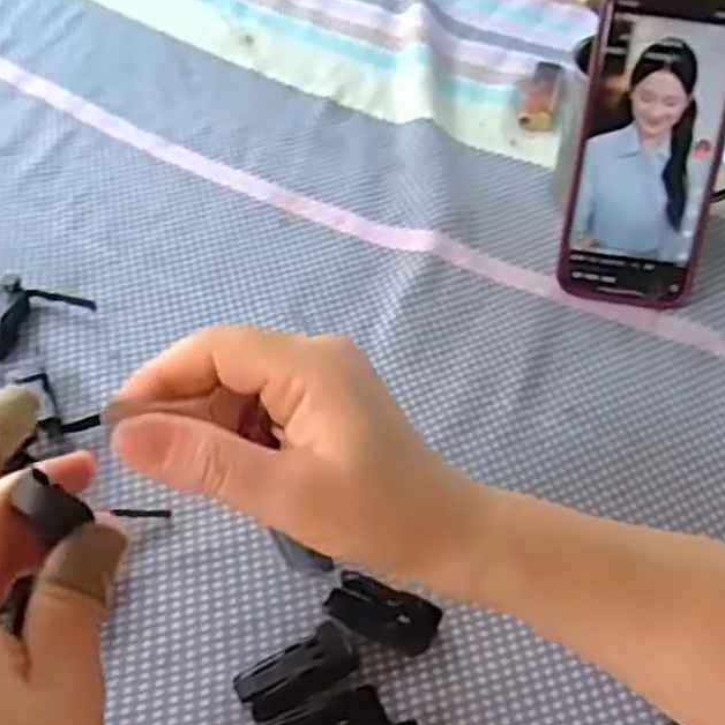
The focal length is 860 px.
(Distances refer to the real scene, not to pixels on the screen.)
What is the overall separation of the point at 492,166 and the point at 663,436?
23.4 cm

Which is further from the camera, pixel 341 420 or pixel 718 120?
pixel 718 120

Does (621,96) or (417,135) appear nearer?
(621,96)

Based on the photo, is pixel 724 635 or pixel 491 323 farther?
pixel 491 323

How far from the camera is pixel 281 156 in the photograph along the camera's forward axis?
22.79 inches

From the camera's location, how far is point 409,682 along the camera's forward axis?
330 mm

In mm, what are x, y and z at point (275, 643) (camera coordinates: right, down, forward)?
(-35, 114, 343)

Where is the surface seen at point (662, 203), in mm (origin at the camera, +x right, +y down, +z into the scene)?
(163, -86, 461)

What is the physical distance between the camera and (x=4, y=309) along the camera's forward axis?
1.502 feet

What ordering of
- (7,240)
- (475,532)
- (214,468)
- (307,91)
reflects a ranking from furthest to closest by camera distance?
(307,91), (7,240), (475,532), (214,468)

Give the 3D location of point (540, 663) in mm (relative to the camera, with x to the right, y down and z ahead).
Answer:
(72, 122, 335)

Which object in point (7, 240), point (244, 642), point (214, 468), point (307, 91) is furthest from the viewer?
point (307, 91)

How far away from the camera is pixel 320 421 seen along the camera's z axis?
0.855 ft

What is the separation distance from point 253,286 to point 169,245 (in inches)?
2.37

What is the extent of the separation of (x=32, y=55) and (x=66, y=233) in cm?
21.9

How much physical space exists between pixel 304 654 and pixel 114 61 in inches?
19.59

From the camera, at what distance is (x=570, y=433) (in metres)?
0.417

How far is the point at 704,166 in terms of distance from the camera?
45.2 cm

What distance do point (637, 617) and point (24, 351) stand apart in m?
0.327

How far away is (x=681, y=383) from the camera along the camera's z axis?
1.448ft

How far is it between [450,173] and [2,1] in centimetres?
40.9

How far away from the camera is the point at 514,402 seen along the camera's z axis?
16.88 inches

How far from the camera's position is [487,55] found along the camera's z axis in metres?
0.696
